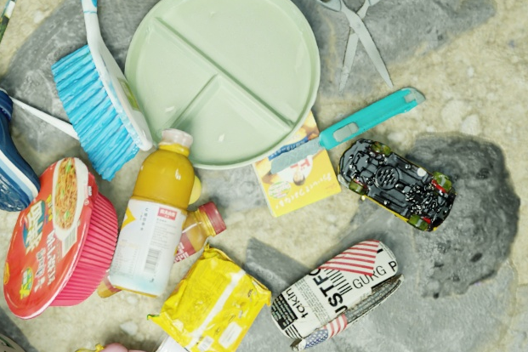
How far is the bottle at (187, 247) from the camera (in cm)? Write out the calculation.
Edge pixels: (101, 297), (217, 208)
Actual size parallel to the image plane ≈ 17.7 cm
Size in pixels = √((217 − 101)² + (297 − 208)²) = 146 px
Focal length ≈ 780 px
Depth = focal length × actual size / size in pixels = 780 × 17.7 / 146 = 94.6 cm
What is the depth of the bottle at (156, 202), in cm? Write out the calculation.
Edge pixels: (182, 130), (132, 292)
Actual size parallel to the image plane ≈ 19.2 cm
Size in pixels = √((182 − 132)² + (292 − 130)²) = 170 px
Depth = focal length × actual size / size in pixels = 780 × 19.2 / 170 = 88.1 cm
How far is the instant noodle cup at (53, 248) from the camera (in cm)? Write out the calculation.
Edge pixels: (79, 158), (24, 319)
Actual size parallel to the image plane ≈ 19.7 cm
Size in pixels = √((79 − 24)² + (319 − 158)²) = 170 px
Depth = focal length × actual size / size in pixels = 780 × 19.7 / 170 = 90.4 cm
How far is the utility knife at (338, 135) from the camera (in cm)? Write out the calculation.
Edge pixels: (270, 169), (421, 93)
Actual size parallel to the image plane ≈ 20.2 cm
Size in pixels = √((421 − 270)² + (169 − 93)²) = 169 px
Depth = focal length × actual size / size in pixels = 780 × 20.2 / 169 = 93.2 cm
